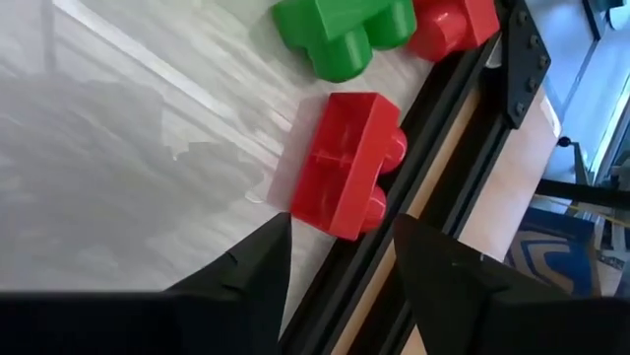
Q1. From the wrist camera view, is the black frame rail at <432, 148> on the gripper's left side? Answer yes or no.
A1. no

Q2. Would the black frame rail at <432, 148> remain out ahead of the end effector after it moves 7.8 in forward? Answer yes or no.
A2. no

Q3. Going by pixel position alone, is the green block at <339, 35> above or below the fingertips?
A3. above

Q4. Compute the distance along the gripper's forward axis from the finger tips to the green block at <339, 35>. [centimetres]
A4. 4.5

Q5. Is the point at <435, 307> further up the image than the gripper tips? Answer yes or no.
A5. no

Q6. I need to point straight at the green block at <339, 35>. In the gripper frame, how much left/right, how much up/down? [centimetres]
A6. left 0.1, up 6.4

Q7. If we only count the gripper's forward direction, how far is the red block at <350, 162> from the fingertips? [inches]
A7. 1.5

